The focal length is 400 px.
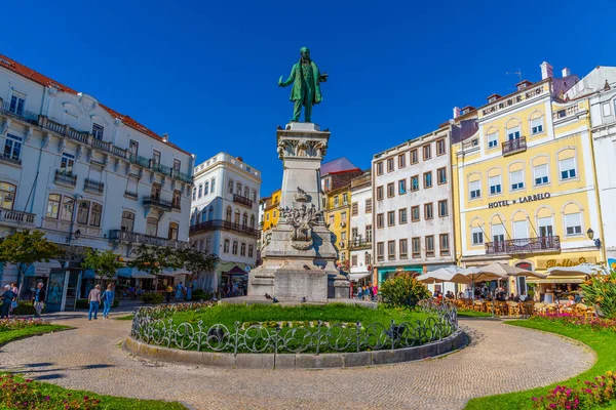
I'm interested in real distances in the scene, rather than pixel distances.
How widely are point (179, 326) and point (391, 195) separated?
38069 mm

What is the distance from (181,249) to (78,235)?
27.4ft

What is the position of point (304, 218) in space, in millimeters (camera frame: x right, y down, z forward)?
(-132, 509, 14562)

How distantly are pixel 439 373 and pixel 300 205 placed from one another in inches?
346

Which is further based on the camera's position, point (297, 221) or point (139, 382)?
point (297, 221)

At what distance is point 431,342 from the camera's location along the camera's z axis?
351 inches

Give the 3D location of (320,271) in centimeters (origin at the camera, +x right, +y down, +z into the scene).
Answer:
(43, 220, 1318)

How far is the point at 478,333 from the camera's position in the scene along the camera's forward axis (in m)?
12.7

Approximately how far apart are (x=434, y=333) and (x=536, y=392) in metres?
3.75

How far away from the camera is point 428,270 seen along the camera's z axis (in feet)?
127

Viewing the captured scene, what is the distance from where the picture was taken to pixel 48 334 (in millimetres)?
12102

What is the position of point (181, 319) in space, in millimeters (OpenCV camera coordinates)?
(-3685, 3327, 11523)

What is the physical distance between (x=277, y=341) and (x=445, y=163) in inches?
1392

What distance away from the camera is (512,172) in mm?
33750

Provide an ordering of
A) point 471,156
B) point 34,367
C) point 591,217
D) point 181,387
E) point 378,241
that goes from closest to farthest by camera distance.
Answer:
point 181,387 → point 34,367 → point 591,217 → point 471,156 → point 378,241

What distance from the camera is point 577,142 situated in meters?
29.5

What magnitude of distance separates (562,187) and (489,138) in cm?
823

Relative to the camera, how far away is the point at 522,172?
109ft

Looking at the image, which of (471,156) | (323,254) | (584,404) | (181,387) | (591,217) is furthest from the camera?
(471,156)

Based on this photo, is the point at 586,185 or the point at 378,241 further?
the point at 378,241

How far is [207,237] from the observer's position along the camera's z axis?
160 ft

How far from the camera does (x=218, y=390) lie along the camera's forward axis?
6059 mm

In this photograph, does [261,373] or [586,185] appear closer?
[261,373]
